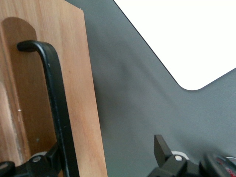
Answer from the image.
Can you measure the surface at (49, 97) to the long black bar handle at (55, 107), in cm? Around 0.9 cm, point to point.
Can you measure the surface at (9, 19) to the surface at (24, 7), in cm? Around 2.4 cm, point to point.
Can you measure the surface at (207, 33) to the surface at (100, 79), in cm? Around 28.1 cm, point to point.
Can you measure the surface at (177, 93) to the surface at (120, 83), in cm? Around 14.8 cm, point to point.
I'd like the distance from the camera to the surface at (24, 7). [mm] It's about 136 mm away.
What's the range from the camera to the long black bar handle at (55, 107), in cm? The camera is 10.9 cm from the long black bar handle at (55, 107).
